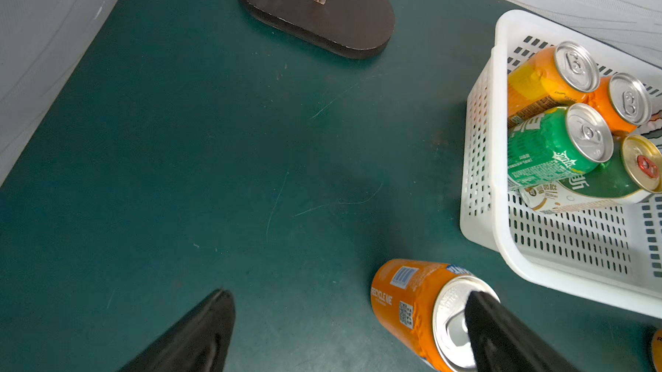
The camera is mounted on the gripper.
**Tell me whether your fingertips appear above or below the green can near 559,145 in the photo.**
In the photo, the fingertips are below the green can near 559,145.

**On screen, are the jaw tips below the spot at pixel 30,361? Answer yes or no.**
No.

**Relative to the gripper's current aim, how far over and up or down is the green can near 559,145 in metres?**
I'd say 0.188 meters right and 0.003 meters up.

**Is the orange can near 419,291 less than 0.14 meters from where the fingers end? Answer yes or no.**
yes

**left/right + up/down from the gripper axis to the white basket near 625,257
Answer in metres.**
Move 0.374 meters right and 0.168 meters down.

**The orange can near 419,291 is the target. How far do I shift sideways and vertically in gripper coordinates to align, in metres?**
Move 0.047 meters right and 0.060 meters down.

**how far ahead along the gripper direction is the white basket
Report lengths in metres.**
About 0.183 meters along the axis.

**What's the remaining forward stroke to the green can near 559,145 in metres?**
0.143 meters or so.

